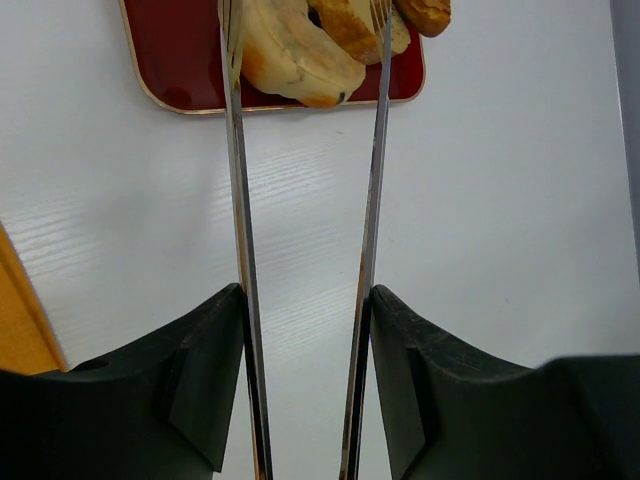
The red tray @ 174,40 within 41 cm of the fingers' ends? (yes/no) yes
